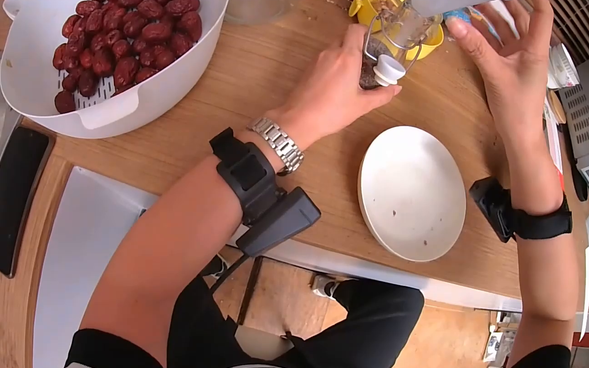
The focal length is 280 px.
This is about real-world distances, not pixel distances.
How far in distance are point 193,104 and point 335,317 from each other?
3.224ft

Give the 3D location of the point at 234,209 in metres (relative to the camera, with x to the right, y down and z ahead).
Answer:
(-0.046, 0.019, 0.212)

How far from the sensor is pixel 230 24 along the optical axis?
303 millimetres

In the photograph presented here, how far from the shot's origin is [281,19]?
0.327 m

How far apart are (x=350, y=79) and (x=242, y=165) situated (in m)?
0.115

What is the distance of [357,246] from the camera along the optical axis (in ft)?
0.898

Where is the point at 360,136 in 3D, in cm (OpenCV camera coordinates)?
(7.4, -5.4, 31.0)

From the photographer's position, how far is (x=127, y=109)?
0.523 ft

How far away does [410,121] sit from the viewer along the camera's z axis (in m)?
0.335

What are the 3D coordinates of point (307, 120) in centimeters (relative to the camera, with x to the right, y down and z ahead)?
(1.1, -5.1, 22.0)

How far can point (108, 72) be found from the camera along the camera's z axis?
23.8cm

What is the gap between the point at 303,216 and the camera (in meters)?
0.223

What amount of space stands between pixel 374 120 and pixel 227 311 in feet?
2.746

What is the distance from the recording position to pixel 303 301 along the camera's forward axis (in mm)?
966

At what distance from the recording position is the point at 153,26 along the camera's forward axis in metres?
0.232
